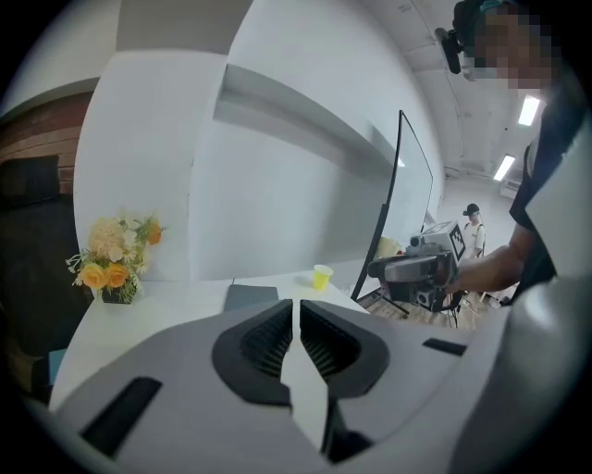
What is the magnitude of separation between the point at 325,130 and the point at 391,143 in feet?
1.792

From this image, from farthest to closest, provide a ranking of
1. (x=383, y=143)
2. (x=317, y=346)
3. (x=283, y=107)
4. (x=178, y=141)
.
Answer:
(x=383, y=143)
(x=283, y=107)
(x=178, y=141)
(x=317, y=346)

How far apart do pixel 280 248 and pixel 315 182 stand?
41.7 cm

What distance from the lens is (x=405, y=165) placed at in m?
0.659

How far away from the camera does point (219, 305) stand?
0.328 m

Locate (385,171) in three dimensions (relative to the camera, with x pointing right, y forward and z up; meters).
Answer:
(0.779, 1.025, 0.537)

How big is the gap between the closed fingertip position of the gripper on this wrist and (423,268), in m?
0.184

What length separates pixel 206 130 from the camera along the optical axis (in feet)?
1.284

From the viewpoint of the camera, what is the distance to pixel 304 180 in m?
0.706

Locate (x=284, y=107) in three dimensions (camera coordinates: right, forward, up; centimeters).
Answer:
(-4.9, 51.4, 58.4)

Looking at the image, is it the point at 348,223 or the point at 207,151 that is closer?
the point at 207,151

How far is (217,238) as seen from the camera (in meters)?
0.574

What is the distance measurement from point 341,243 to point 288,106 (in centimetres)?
92.9

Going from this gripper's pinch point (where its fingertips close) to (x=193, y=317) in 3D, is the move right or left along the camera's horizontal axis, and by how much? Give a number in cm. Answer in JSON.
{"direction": "left", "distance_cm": 25.5}

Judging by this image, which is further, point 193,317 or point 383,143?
point 383,143

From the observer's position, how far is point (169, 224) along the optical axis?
30.9cm

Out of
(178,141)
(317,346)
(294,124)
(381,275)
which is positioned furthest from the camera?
(294,124)

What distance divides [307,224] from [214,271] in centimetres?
56.0

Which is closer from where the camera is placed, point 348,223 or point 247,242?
point 247,242

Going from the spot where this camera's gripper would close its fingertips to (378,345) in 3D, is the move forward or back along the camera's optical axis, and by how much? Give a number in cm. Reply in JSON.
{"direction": "back", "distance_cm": 6.6}

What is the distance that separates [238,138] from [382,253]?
2.902 ft

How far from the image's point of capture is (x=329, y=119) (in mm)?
548

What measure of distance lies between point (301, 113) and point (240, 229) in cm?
62.5

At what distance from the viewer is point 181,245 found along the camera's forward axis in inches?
13.42

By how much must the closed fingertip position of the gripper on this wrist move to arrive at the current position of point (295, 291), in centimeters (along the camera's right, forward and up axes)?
(-0.7, 36.7, -15.2)

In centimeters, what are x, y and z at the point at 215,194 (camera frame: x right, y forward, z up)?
(-32.5, 51.7, 16.0)

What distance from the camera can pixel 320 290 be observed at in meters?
0.511
